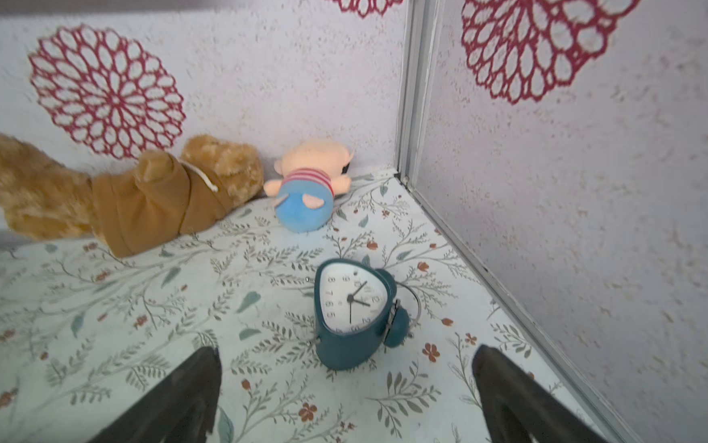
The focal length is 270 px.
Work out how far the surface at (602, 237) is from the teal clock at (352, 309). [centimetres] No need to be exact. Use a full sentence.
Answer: The actual distance between the surface at (602, 237) and the teal clock at (352, 309) is close to 25 centimetres.
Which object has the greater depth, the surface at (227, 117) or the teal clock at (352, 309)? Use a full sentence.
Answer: Of the surface at (227, 117) and the teal clock at (352, 309), the more remote from the camera is the surface at (227, 117).
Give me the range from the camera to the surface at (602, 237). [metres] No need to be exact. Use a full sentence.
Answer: From where the picture was taken, the surface at (602, 237) is about 0.26 metres away.
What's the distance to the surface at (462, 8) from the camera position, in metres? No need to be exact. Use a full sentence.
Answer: The depth of the surface at (462, 8) is 0.37 metres.
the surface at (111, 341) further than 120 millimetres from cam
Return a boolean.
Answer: true
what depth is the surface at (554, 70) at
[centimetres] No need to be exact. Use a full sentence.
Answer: Measured from the camera, the surface at (554, 70) is 27 centimetres away.
